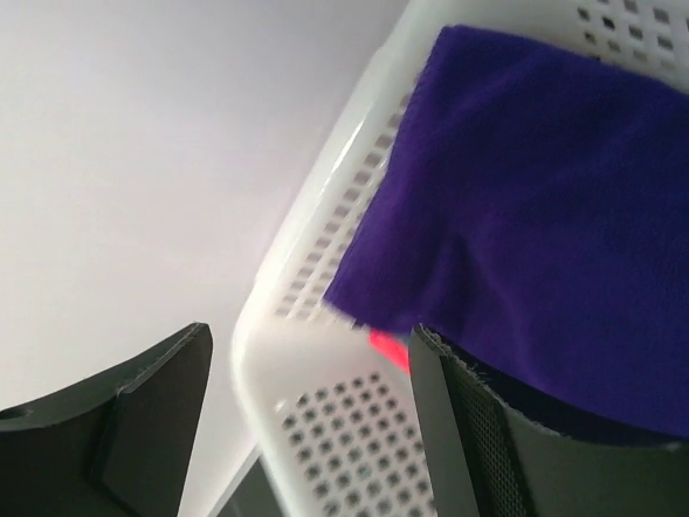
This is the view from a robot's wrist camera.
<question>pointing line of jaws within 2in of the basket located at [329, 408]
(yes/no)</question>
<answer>No.</answer>
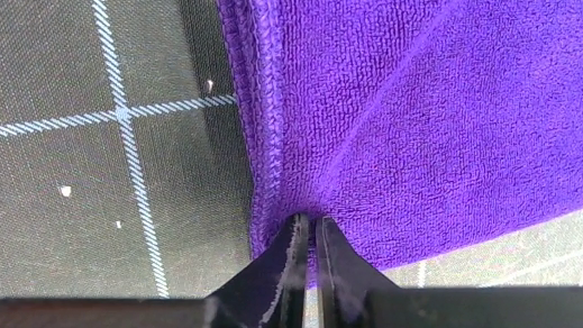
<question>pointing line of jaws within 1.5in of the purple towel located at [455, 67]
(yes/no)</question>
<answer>No.</answer>
